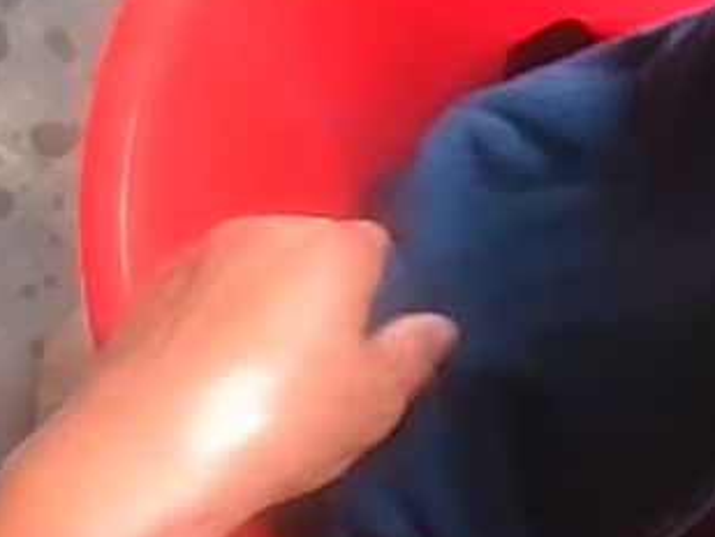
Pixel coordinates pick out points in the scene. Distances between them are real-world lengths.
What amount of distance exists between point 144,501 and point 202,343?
0.042m

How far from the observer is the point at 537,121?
420 mm

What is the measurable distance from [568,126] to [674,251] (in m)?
0.078

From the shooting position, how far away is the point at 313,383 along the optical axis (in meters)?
0.345

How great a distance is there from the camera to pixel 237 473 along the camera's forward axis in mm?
329

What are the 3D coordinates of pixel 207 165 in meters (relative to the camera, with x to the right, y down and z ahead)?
(-0.047, -0.033, 0.441)

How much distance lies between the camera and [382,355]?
366mm

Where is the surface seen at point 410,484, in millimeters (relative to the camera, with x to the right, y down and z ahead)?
(17, 67, 411)

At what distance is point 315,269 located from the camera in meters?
0.366

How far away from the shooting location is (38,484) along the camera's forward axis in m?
0.322

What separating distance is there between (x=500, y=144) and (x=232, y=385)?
0.135m

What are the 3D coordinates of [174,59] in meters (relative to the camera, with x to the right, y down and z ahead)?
(-0.056, -0.066, 0.430)

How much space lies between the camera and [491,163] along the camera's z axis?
42.4cm

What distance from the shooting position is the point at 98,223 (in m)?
0.425

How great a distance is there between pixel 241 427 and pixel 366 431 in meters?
0.039

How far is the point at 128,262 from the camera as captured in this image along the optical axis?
42.8 cm

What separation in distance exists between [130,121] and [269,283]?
3.78 inches

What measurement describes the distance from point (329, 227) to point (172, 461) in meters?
0.086
